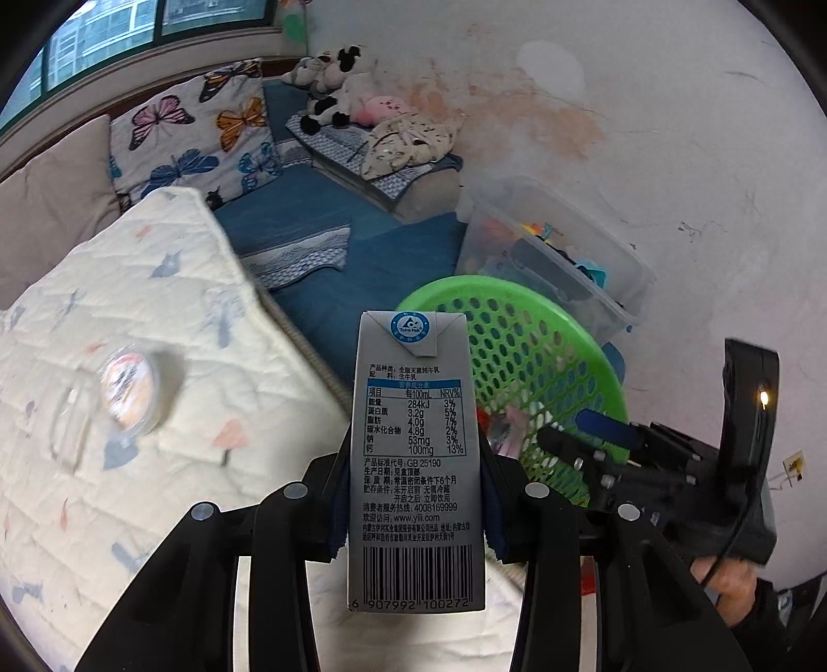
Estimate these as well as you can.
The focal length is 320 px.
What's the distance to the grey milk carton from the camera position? 8.1 centimetres
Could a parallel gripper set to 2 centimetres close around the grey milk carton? no
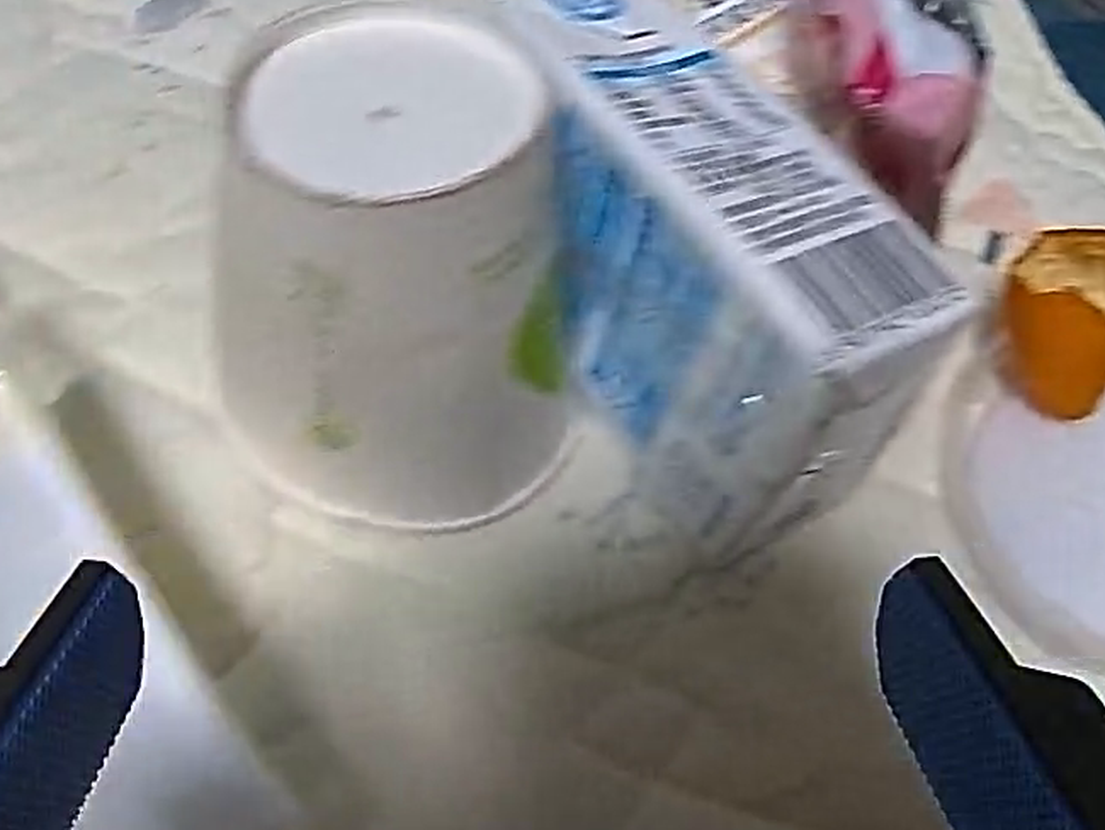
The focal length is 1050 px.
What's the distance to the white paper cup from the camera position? 15.2 centimetres
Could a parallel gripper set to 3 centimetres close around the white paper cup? no
